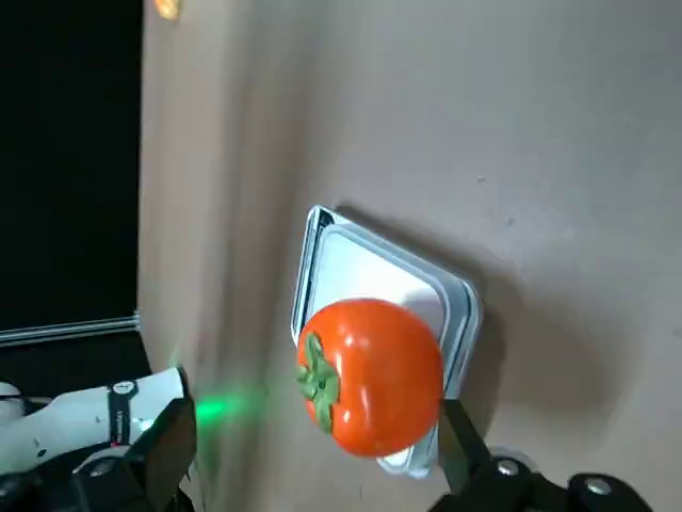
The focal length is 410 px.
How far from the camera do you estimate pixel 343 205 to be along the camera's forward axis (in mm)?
372

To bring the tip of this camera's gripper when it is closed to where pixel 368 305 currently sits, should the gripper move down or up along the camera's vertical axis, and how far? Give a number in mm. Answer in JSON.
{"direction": "up", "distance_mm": 29}

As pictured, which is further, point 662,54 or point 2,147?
point 2,147

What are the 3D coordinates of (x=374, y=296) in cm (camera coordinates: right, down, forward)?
(2.2, 2.6, 28.2)

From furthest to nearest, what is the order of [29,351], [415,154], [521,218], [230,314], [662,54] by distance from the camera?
[29,351]
[230,314]
[415,154]
[521,218]
[662,54]

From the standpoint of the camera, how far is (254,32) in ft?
1.70

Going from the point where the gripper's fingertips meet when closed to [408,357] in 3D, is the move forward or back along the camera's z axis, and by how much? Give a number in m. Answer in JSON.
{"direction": "forward", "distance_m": 0.046}

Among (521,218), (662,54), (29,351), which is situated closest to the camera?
(662,54)

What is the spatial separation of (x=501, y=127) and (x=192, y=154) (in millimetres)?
662

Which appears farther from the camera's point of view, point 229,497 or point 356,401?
point 229,497

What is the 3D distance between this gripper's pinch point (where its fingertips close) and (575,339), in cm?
13.9

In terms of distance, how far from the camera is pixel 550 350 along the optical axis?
8.71 inches

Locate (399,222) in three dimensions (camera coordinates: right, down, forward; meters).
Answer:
(0.043, -0.027, 0.314)

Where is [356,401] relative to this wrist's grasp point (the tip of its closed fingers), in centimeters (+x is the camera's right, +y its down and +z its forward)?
(1.5, 1.5, 4.4)

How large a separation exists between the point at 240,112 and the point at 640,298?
51.9 cm

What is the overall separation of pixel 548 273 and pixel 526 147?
70mm

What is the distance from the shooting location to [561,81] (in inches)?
8.25

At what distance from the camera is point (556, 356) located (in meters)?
0.22

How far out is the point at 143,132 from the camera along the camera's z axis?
117.8cm

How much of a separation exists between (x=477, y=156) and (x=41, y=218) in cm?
128.8

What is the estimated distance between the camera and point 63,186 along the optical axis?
1142 millimetres

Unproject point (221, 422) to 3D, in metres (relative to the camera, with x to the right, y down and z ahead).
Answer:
(-0.207, 0.282, 0.701)

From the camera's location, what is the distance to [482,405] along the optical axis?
0.848ft

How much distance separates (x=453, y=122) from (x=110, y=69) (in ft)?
3.76

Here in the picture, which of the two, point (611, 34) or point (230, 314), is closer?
point (611, 34)

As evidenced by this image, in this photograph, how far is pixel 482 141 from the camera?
0.25m

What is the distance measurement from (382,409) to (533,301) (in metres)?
0.10
